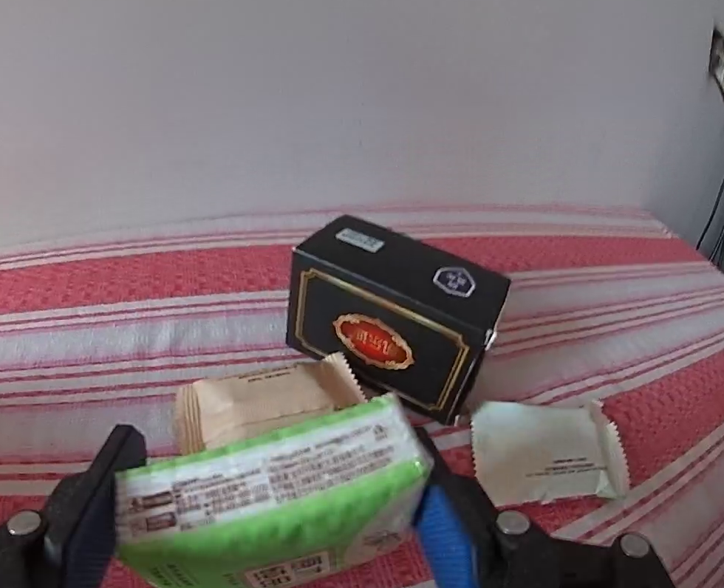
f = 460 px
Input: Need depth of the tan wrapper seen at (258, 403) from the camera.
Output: around 16.1 cm
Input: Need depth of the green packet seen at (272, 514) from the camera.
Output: around 8.2 cm
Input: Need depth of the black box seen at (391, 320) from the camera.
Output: around 19.0 cm
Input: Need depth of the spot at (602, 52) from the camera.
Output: around 36.8 cm
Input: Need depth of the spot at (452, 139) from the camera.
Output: around 36.3 cm
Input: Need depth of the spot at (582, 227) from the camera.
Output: around 42.5 cm
